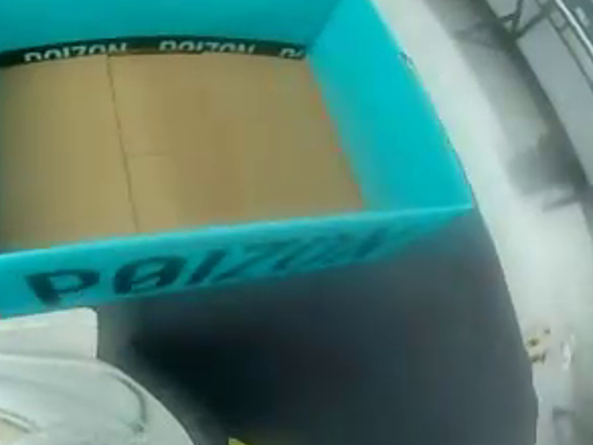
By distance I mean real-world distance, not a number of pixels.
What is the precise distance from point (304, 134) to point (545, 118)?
2654mm

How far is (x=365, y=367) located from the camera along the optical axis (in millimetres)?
433

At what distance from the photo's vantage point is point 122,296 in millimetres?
336

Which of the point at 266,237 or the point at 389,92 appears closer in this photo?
the point at 266,237

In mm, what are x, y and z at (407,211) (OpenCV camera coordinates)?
(84, -10, 316)

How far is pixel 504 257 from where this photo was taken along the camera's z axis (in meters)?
1.791

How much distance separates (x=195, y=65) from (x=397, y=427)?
1.538ft

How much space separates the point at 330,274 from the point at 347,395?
0.420 feet

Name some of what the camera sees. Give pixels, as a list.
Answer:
- teal shoebox (171, 272)

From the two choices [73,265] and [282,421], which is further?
[282,421]

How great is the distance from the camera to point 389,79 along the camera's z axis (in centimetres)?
42.2

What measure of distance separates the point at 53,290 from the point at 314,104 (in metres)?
0.379

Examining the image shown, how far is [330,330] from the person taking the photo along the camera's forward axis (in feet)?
1.410

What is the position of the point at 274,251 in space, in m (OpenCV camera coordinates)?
(-0.017, 0.022, 0.319)

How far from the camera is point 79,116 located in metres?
0.388

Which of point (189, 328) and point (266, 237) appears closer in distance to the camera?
point (266, 237)

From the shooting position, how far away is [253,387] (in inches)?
14.73

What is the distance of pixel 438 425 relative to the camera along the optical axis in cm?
45.1
